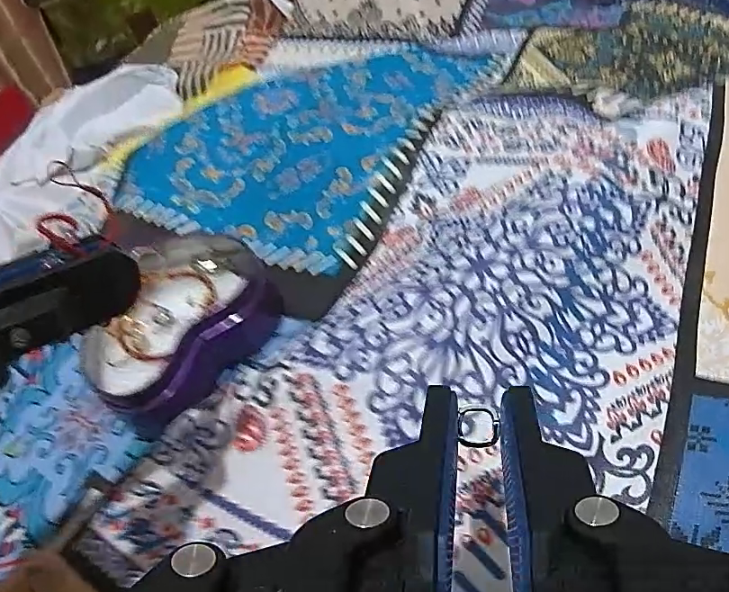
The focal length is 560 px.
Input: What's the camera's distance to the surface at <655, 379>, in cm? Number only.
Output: 15.4
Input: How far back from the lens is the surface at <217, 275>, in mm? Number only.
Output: 268
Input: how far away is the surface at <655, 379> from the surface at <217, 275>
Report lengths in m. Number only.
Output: 0.201
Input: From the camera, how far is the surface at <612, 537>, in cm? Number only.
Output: 6.8
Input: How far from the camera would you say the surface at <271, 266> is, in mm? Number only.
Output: 296
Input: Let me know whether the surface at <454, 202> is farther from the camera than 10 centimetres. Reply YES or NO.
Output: YES
